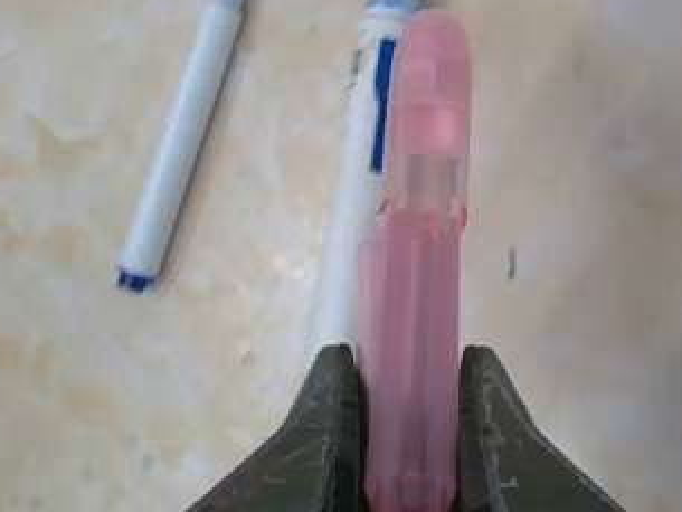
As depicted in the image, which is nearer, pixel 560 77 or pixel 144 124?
pixel 560 77

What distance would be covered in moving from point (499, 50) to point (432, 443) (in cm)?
11.2

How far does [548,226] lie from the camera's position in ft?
0.635

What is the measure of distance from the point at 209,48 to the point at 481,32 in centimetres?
6.7

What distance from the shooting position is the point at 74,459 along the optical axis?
0.254 m

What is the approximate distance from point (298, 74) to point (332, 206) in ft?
0.121

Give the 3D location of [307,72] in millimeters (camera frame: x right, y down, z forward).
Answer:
(-7, -42, 225)

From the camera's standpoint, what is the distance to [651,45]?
185mm

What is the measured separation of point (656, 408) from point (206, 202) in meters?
0.116

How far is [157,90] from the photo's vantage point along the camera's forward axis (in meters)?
0.247

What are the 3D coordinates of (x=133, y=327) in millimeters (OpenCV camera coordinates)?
(-50, 17, 247)

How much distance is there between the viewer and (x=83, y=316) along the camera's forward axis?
255mm

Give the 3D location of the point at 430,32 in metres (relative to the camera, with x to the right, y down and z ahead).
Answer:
(0.014, -0.035, 0.150)

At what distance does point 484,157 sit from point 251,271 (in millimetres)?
63

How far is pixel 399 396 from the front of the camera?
117 millimetres

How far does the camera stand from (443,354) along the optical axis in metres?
0.123

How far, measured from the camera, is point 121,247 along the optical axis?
250mm

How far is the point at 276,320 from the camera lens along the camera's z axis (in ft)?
0.741
